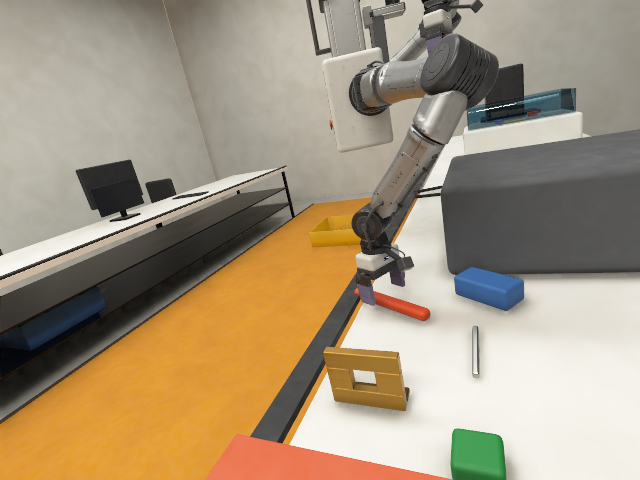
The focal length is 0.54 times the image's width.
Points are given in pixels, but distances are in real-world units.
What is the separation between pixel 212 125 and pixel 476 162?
251.40 inches

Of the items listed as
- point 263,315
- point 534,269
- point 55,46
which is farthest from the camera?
point 55,46

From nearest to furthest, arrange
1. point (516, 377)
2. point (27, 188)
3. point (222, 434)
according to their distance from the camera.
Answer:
point (516, 377), point (222, 434), point (27, 188)

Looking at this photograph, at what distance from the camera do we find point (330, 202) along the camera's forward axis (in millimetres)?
5780

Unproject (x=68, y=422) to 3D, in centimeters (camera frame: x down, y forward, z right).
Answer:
(97.4, 188.6, -134.3)

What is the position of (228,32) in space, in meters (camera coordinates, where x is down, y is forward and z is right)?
(-3.448, 5.870, -1.520)

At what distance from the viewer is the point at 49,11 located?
426.8 centimetres

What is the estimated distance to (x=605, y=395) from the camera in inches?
19.77

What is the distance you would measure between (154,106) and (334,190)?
3186 millimetres

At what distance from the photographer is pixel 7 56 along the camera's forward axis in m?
3.854

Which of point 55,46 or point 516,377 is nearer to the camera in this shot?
point 516,377

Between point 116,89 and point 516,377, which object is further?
point 116,89

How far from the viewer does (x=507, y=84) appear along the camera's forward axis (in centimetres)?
288.1

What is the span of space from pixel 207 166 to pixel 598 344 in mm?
6718

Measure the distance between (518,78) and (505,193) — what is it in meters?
2.637

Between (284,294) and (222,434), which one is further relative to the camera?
(284,294)

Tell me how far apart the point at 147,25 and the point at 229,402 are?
6080mm

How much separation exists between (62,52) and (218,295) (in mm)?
3852

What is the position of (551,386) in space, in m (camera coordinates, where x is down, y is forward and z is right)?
(0.222, 0.536, 0.351)

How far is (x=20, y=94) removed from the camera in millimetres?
3944

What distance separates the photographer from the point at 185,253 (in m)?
3.749

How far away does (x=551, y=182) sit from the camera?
762mm

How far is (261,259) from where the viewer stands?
377.3 cm
